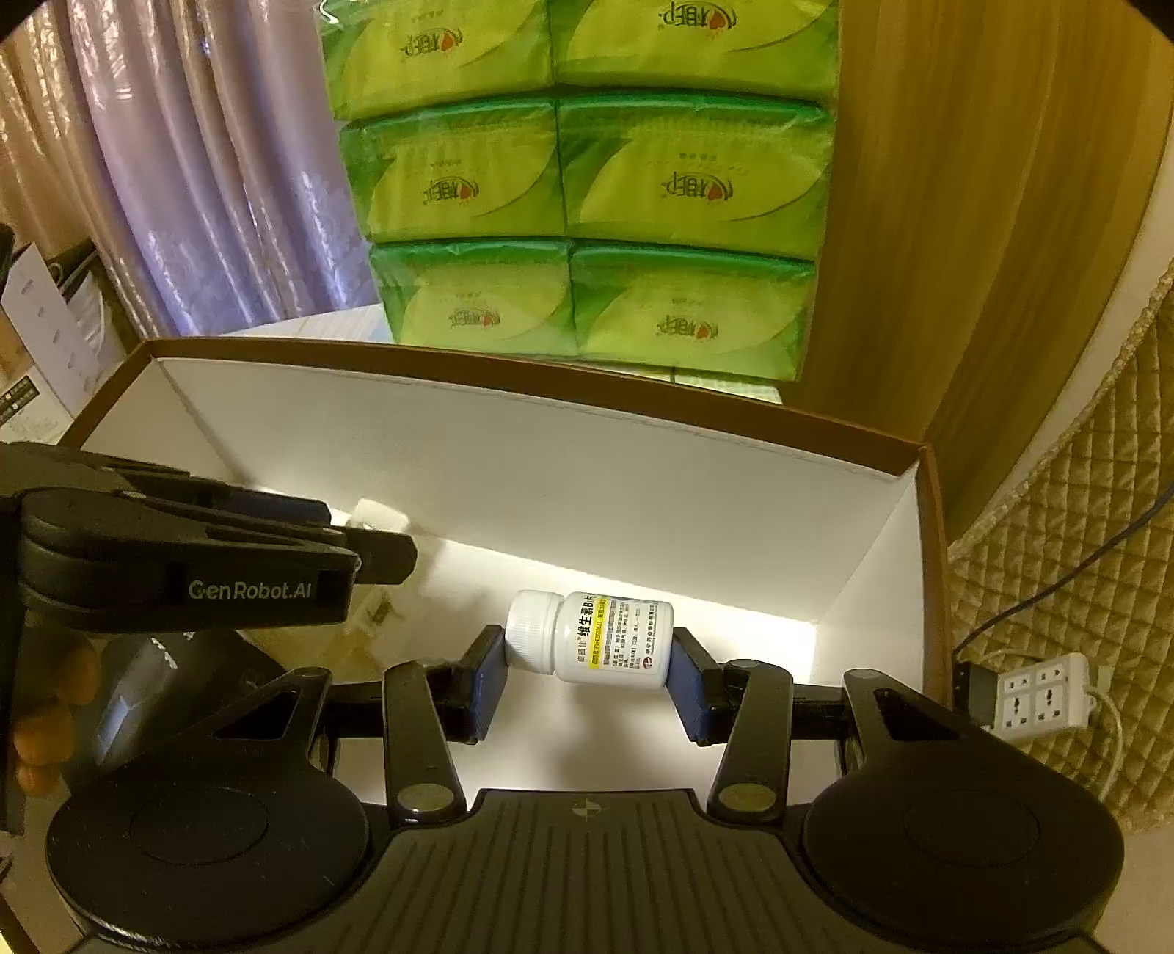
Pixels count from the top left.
Drag the brown-rimmed white cardboard box at (789, 534) horizontally toward the nearest side edge of the frame. Which of its sides is at the back, right or left?

Left.

If the brown-rimmed white cardboard box at (789, 534) were knocked straight sideways toward the closer of the photo's left and right edges, which edge would it head for, left or right?

Right.

